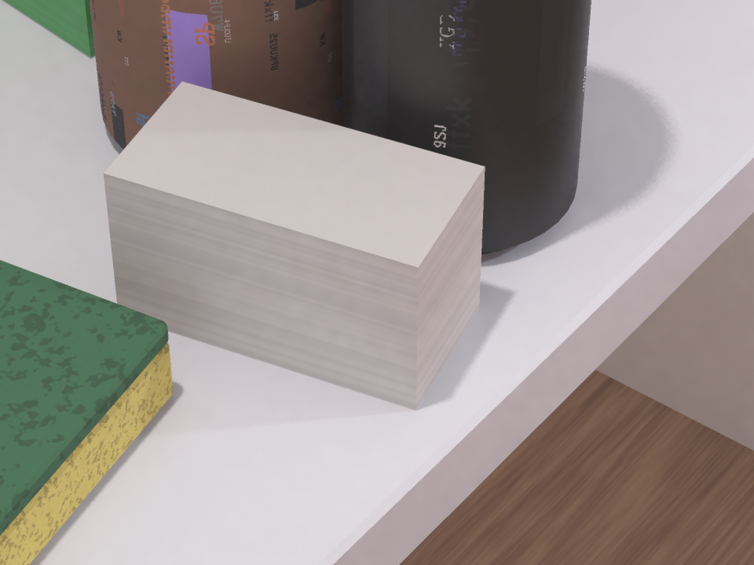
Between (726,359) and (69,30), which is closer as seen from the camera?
(69,30)

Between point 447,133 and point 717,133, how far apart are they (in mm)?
116

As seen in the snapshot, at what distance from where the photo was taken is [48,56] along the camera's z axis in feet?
2.367

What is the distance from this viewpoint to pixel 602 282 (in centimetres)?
64.1

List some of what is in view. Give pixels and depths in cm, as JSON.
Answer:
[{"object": "block", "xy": [298, 242], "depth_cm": 58.2}]

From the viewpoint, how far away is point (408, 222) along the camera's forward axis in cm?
58.2

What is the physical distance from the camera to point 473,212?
0.601m

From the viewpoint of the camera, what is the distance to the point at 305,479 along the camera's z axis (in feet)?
1.918

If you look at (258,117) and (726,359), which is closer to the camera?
(258,117)

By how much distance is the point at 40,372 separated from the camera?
22.70 inches

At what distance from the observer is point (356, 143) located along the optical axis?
60.6 cm

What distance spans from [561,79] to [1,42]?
20.6 centimetres

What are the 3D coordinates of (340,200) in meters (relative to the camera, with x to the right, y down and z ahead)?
(-0.010, -0.021, 0.588)

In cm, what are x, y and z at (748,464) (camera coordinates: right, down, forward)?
(28.3, 13.9, 172.0)

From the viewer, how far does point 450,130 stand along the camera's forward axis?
612mm

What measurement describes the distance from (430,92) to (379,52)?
0.056 ft

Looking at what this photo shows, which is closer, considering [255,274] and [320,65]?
[255,274]

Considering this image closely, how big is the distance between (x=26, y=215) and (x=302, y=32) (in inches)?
3.94
